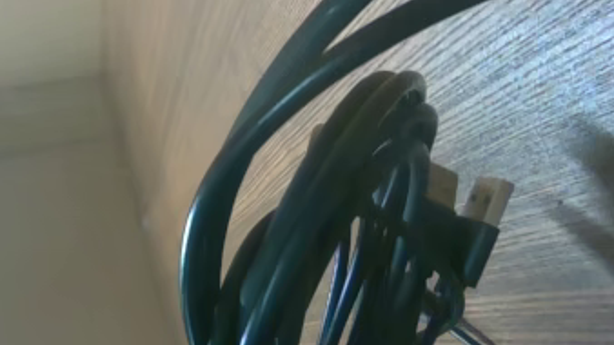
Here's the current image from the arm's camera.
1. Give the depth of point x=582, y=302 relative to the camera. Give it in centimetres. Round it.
18 centimetres
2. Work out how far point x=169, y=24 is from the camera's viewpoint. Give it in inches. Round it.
20 inches
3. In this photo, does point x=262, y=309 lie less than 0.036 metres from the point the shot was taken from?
no
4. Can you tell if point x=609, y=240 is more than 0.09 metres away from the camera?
yes
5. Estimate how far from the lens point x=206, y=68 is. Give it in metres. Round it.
0.44 metres
